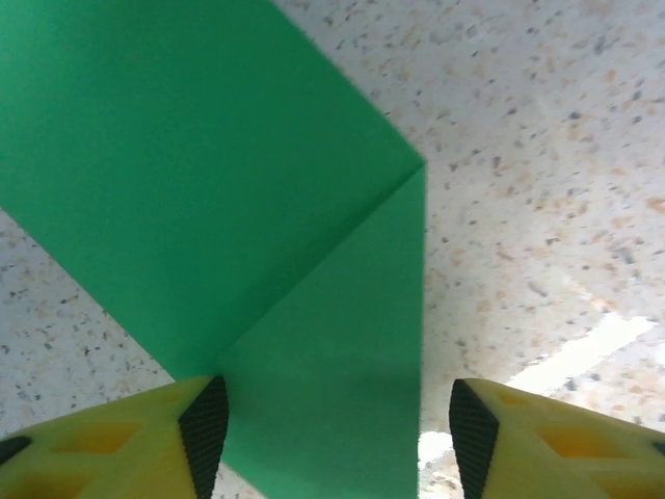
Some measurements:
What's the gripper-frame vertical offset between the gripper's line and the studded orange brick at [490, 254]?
I don't see the studded orange brick anywhere in the frame.
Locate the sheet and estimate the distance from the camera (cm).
[208, 177], 12.3 cm
